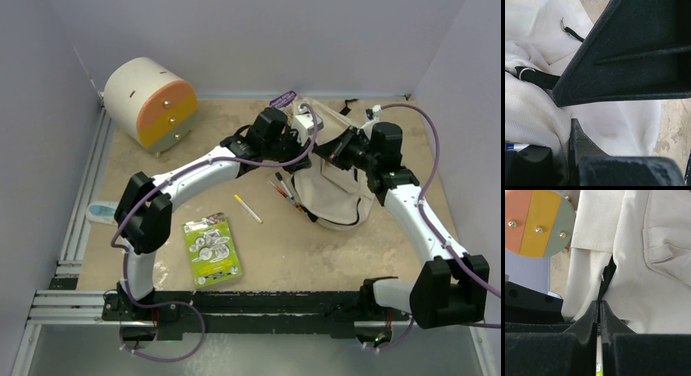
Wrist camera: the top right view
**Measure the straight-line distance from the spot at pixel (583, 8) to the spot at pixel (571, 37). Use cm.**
They're about 8.3 cm apart.

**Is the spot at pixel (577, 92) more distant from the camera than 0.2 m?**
no

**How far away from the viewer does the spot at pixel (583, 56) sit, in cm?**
9.2 cm.

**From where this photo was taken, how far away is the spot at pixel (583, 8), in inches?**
Its depth is about 13.1 in.

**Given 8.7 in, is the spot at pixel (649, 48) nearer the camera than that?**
yes

